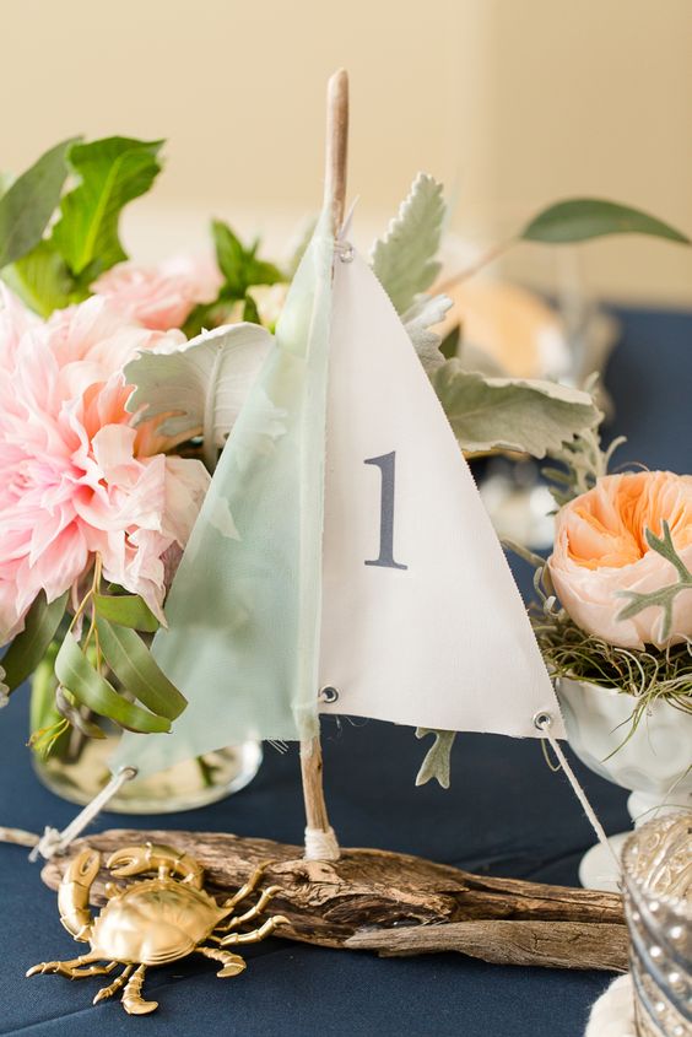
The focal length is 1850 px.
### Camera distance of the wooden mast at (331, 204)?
approximately 74.9 cm

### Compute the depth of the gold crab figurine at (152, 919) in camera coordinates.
approximately 77.4 cm

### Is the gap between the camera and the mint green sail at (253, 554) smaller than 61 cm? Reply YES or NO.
NO

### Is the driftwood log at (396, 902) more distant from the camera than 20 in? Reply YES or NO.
YES

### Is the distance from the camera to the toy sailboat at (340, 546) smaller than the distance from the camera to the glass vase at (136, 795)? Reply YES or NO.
YES

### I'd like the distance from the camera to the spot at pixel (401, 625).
approximately 76.3 cm

